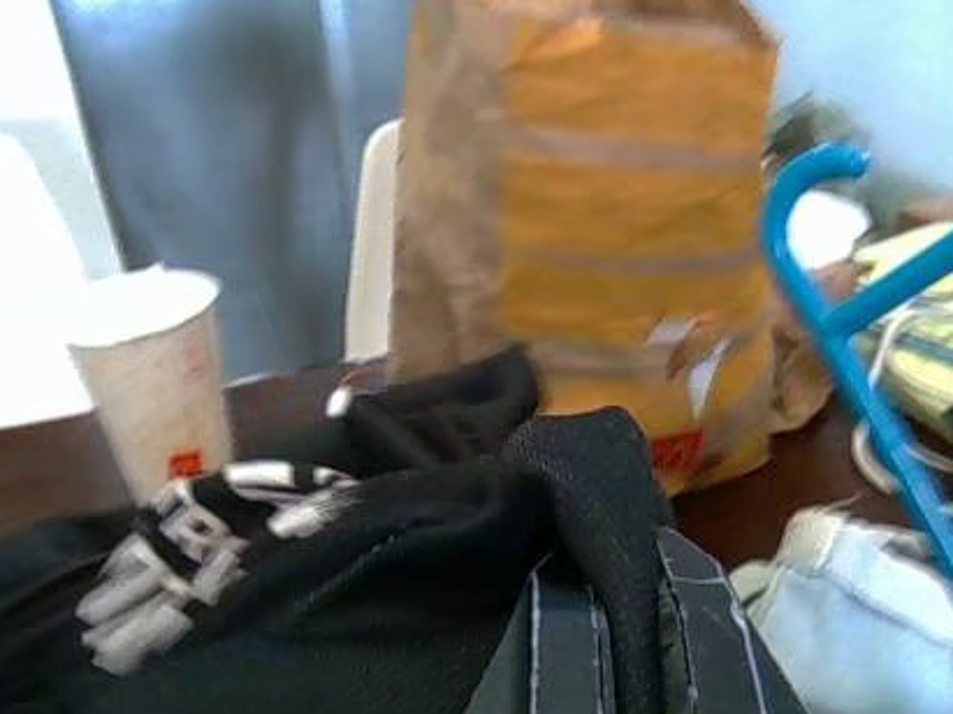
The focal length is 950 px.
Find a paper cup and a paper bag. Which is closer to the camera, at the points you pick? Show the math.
Paper cup: at (144, 332), depth ≈ 46.2 cm
Paper bag: at (587, 93), depth ≈ 34.1 cm
Comparison: 34.1 < 46.2
Closer to the camera: paper bag
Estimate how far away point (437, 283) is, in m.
0.410
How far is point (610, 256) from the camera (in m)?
0.377
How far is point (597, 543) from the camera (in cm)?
9.1
